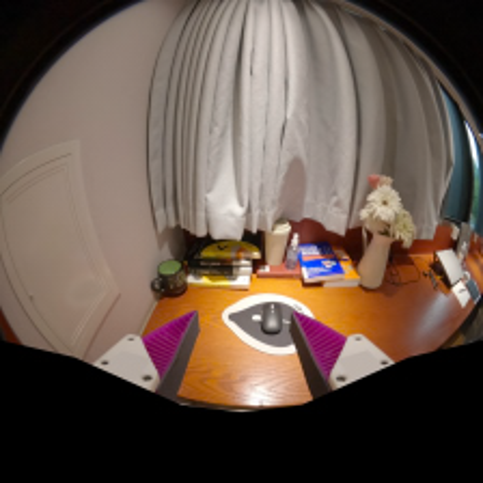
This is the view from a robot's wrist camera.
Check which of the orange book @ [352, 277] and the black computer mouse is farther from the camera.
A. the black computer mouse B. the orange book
B

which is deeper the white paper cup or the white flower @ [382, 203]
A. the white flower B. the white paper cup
B

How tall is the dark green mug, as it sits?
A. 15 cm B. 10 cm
B

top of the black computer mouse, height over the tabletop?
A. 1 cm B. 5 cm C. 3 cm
C

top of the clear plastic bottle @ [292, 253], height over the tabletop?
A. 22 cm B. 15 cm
B

